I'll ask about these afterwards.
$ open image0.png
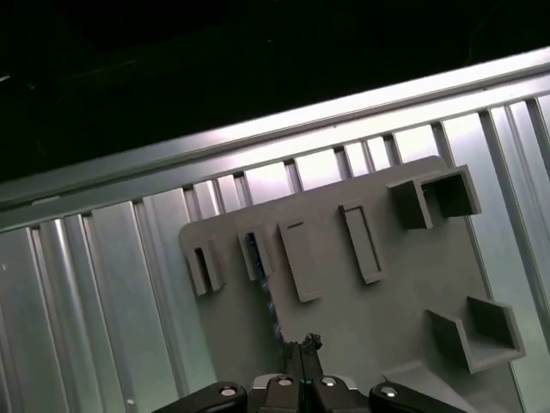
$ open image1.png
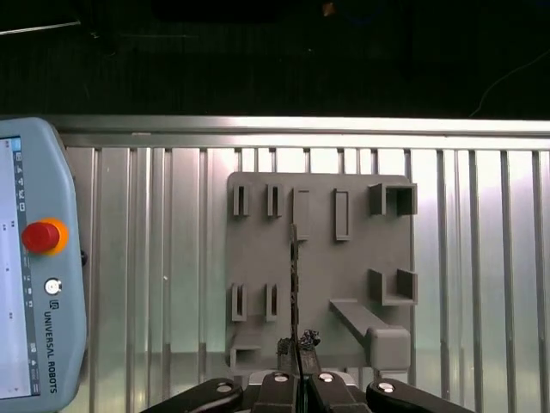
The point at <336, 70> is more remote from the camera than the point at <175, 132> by 0.803m.
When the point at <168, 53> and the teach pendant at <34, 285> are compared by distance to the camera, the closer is the teach pendant at <34, 285>.
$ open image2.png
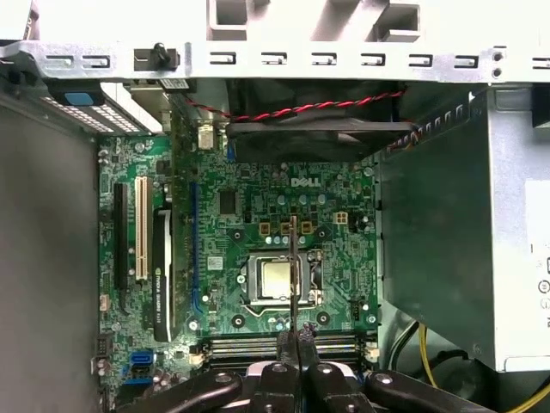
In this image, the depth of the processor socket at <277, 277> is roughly 0.296m.
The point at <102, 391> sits 0.283m from the camera.
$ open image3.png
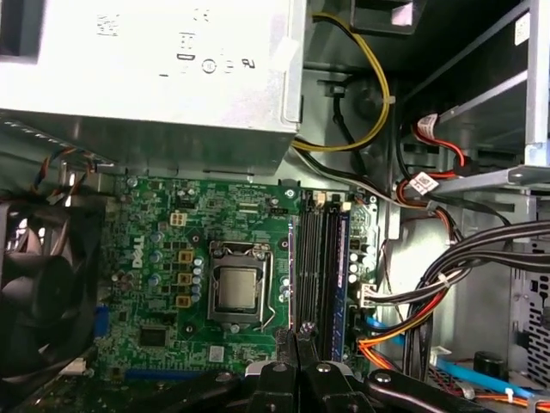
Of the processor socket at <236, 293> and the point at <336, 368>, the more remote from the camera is the processor socket at <236, 293>.
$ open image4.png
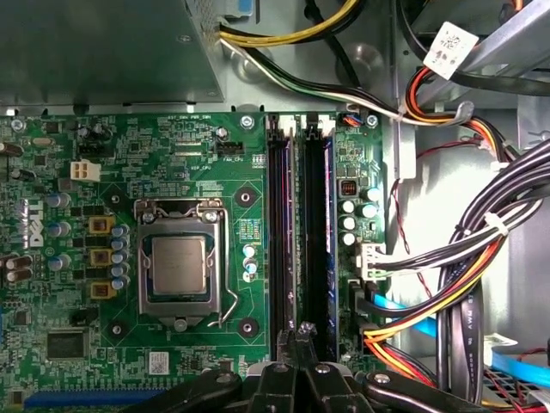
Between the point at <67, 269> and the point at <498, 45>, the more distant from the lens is the point at <67, 269>.
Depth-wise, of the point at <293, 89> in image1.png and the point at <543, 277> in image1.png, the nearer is the point at <543, 277> in image1.png.
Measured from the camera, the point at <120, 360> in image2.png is 0.290m away.
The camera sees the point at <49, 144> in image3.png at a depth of 0.201m.
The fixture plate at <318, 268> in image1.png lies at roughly 0.380m from the camera.
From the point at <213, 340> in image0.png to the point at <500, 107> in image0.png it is 0.286m.
